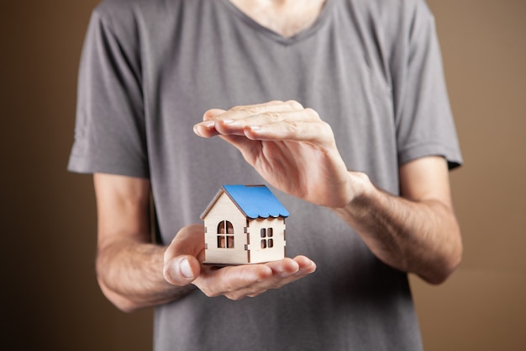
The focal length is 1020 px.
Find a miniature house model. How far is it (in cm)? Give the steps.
Position in the image: (244, 226)
Opposite edges: (205, 243), (285, 209)
Size in the image = √((285 - 205)² + (243 - 209)²) = 87 px
Physical size ≈ 8.8 cm
Distance from the camera = focal length · physical size / size in the image = 1020 · 8.8 / 87 = 103.2 cm
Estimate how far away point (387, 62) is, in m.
1.319
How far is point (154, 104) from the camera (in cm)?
127.3
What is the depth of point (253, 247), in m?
1.014
